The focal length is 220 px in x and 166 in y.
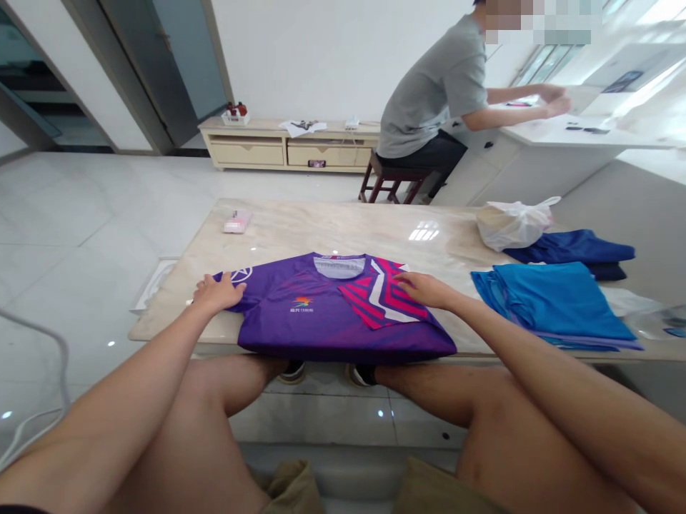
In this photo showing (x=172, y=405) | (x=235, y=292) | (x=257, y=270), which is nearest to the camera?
(x=172, y=405)

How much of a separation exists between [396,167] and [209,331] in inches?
50.40

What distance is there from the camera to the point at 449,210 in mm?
990

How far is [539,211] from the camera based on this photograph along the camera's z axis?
2.464 feet

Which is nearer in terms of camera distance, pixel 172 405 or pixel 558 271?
pixel 172 405

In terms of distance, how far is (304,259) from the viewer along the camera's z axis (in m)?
0.642

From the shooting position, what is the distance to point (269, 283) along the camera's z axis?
0.559m

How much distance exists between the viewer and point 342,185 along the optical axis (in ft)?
6.362

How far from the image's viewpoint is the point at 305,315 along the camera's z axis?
0.516 m

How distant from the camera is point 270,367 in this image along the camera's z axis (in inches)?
19.57

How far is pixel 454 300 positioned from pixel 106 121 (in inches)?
120.41

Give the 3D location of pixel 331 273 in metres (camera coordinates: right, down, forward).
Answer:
(-0.037, 0.059, 0.618)

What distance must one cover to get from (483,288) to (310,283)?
0.466 meters

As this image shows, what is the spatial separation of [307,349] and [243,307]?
195 millimetres

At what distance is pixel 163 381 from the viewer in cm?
21.6

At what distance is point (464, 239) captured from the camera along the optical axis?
0.821m

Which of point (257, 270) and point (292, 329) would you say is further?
point (257, 270)

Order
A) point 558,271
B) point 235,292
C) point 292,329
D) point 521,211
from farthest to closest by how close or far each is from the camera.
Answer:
point 521,211 > point 558,271 > point 292,329 > point 235,292

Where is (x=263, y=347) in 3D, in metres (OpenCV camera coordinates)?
(-0.177, 0.263, 0.459)

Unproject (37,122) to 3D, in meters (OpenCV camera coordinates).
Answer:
(-3.382, -2.004, 1.950)

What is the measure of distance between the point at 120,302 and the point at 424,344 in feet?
5.563

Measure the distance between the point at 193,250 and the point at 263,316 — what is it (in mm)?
363
